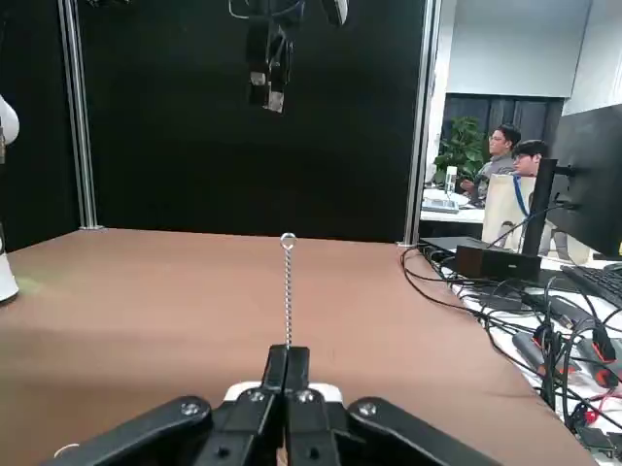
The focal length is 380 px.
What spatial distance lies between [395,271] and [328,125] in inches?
21.20

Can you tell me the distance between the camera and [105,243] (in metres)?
1.201

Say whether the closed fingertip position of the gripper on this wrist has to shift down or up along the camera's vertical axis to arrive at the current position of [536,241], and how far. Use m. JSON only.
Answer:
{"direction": "up", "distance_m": 0.036}

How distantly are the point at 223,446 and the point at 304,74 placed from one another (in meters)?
1.275

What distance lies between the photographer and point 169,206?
1368 mm

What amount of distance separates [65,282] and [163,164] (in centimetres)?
59.9

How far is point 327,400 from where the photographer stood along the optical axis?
0.364 ft

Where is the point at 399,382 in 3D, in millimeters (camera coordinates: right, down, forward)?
(128, 215, 546)

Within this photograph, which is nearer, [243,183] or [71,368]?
[71,368]

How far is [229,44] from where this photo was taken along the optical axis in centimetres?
121.8

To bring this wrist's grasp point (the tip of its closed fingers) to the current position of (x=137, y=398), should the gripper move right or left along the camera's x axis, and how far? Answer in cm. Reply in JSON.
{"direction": "left", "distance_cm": 21.8}

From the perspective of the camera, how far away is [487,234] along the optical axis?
141.4 centimetres

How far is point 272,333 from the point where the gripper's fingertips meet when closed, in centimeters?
53.3

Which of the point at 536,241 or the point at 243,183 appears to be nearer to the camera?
the point at 536,241

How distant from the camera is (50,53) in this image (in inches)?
46.19

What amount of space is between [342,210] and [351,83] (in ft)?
1.370

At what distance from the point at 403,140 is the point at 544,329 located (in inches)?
31.23

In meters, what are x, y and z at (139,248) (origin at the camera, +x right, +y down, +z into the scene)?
(-0.534, 0.041, 1.158)

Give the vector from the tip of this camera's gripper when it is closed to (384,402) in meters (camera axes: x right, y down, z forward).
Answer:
(0.029, -0.007, -0.050)

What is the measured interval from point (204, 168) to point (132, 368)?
2.942 ft

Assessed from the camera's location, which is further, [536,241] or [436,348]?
[536,241]

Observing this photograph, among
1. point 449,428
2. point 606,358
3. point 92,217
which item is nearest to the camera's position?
point 449,428

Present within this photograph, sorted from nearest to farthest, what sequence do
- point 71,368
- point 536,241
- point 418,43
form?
1. point 71,368
2. point 536,241
3. point 418,43

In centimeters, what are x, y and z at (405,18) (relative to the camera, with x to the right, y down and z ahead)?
(28.8, -66.5, 115.0)

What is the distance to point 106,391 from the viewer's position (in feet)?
1.619

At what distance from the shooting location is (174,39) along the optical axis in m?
1.228

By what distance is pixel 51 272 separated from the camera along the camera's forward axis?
922mm
